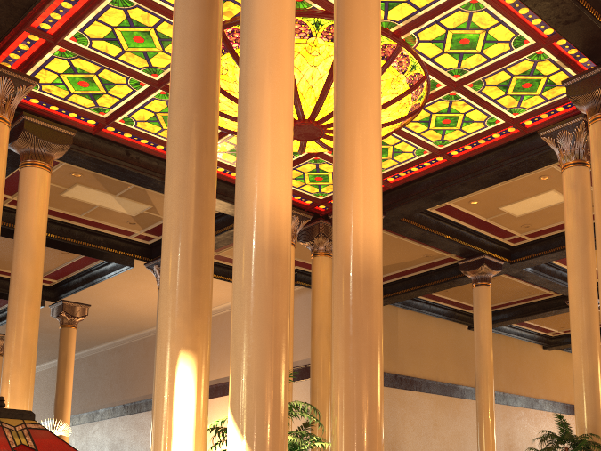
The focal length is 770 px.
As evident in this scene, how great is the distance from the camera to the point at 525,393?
2137cm

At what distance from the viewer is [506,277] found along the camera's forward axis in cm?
1677

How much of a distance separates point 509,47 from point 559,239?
20.8 ft

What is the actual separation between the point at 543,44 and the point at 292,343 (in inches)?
227

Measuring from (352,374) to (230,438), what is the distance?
0.98m

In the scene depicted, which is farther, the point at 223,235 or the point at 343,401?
the point at 223,235

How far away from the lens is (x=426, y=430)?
713 inches

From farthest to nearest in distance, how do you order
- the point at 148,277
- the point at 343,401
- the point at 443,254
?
the point at 148,277 → the point at 443,254 → the point at 343,401

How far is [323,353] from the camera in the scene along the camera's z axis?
1246cm

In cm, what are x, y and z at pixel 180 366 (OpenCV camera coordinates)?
(-77, 92, 508)

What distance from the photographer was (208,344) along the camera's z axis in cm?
526

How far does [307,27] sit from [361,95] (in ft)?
10.0

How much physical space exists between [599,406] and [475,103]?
414cm

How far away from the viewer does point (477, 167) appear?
1140cm

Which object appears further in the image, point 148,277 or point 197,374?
point 148,277

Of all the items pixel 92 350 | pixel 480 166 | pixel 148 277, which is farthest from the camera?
pixel 92 350

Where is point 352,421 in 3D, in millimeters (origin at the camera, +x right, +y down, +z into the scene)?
(337, 1249, 4862)

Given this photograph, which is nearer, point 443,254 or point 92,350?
point 443,254

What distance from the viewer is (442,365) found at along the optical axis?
62.8 feet

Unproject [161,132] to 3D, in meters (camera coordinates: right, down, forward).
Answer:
(-1.85, -1.19, 11.09)

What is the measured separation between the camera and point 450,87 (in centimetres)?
971

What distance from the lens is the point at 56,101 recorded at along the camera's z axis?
10389 mm

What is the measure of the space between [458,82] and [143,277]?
10074 millimetres
